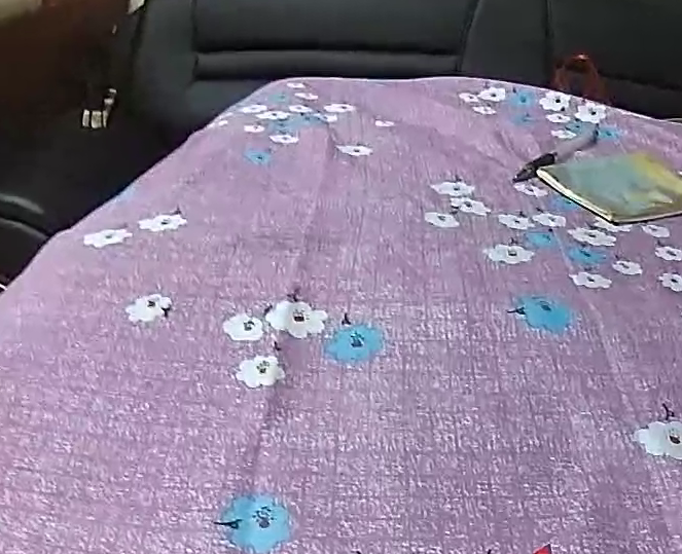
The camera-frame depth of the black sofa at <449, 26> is 1338 millimeters.
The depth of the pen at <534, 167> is 435 millimeters.
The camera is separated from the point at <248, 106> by 564 millimeters.
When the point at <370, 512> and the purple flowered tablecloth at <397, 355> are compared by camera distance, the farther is the purple flowered tablecloth at <397, 355>.
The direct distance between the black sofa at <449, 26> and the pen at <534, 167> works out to 1031 millimeters.
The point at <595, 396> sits 233 millimeters from the camera.
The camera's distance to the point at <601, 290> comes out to 300 millimeters.
